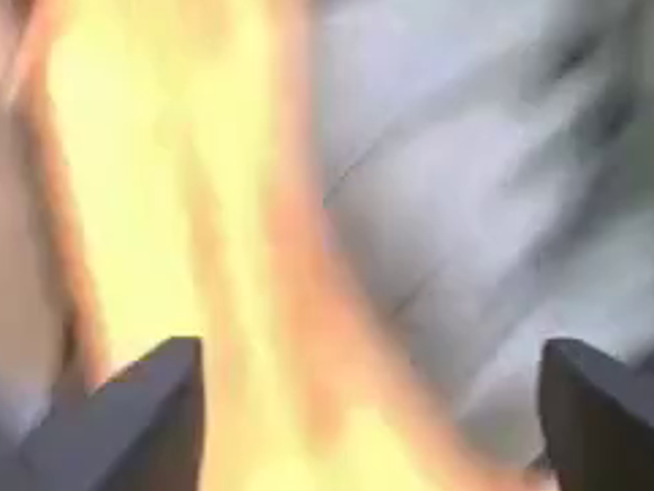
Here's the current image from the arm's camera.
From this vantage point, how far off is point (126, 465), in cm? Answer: 7.2 centimeters from the camera.
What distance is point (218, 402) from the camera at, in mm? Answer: Approximately 555 millimeters.
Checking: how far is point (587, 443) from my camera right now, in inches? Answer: Roughly 3.7 inches.
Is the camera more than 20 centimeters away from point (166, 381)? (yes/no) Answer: no
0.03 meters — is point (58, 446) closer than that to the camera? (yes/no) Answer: no
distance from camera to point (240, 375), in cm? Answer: Somewhere near 55.2 centimeters.
